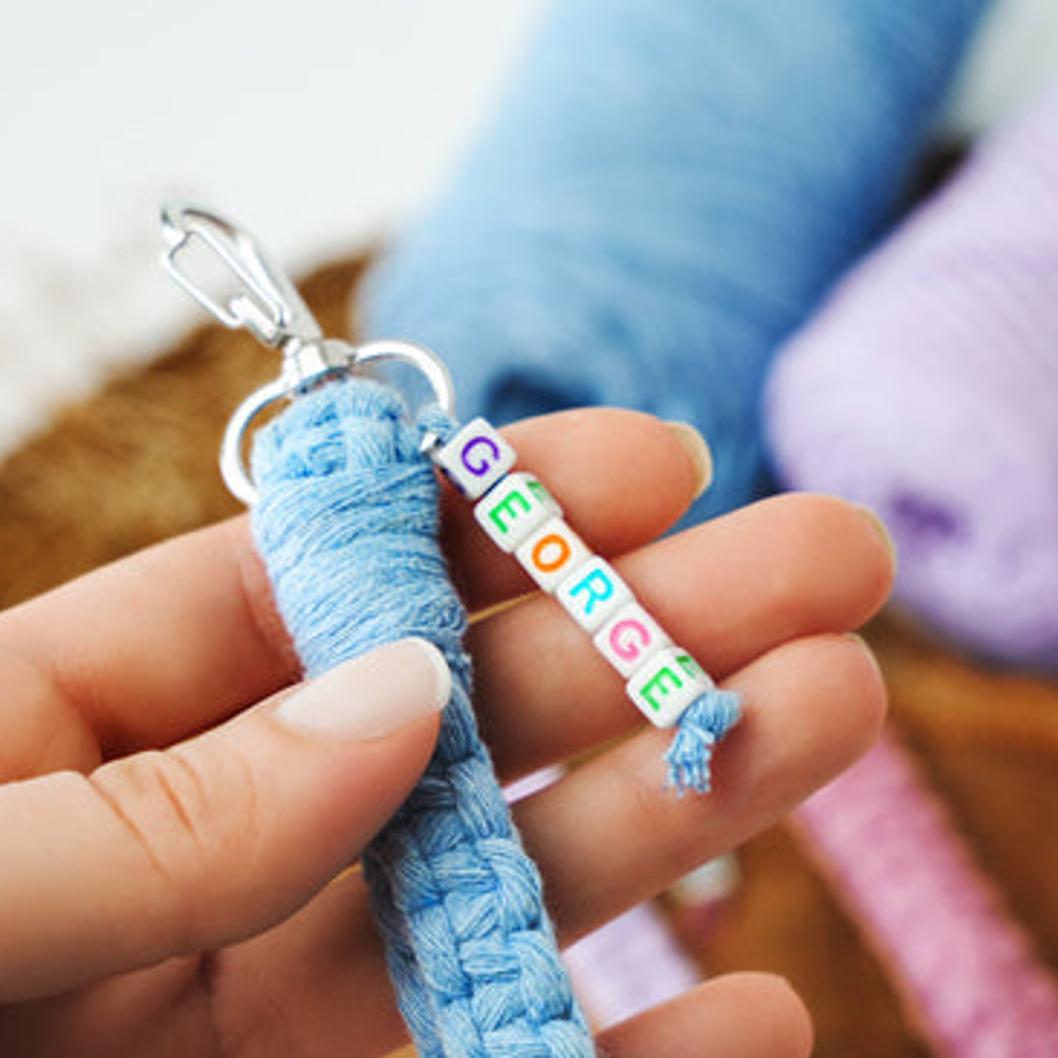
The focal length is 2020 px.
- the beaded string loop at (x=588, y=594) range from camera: 0.178 m
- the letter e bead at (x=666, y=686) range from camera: 0.176 m
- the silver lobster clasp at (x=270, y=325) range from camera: 0.184 m
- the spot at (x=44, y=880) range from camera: 0.155 m
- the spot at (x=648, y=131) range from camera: 0.263 m
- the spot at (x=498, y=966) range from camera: 0.168 m
